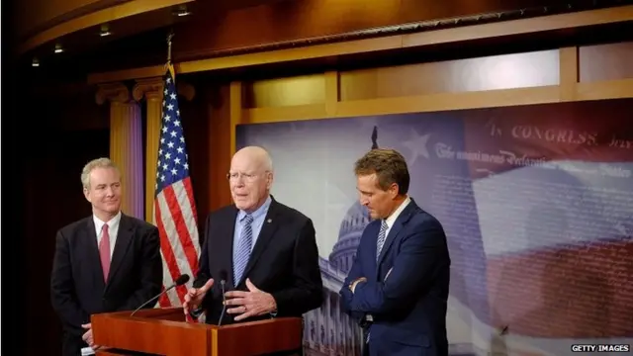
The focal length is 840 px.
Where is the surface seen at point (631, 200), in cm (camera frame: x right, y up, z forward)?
(150, -11, 401)

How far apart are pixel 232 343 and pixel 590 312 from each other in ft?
7.21

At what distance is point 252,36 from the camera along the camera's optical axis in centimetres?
526

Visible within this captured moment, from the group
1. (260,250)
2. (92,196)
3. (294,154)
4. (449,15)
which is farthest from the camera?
(294,154)

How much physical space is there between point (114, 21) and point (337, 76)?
53.2 inches

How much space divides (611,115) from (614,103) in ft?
0.19

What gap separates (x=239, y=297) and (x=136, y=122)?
3.32m

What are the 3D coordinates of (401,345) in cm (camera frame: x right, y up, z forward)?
(30, -60, 300)

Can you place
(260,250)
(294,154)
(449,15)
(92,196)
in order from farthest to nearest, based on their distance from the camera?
(294,154), (449,15), (92,196), (260,250)

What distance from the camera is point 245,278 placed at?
316cm

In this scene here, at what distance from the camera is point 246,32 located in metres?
5.30

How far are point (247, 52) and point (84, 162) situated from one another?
2.99 metres

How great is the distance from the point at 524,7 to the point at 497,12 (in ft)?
0.45

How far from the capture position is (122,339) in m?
2.90

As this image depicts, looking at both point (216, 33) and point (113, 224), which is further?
point (216, 33)

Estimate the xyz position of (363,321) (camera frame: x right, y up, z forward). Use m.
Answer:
(0.18, -0.54, 3.18)

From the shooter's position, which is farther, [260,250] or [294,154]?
[294,154]

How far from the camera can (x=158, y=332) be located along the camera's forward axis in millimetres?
2766

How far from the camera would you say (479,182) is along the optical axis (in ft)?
14.8

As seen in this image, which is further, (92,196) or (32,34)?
(32,34)

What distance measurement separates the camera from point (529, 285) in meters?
4.33

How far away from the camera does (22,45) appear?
6.13 metres

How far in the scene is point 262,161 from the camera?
320 cm
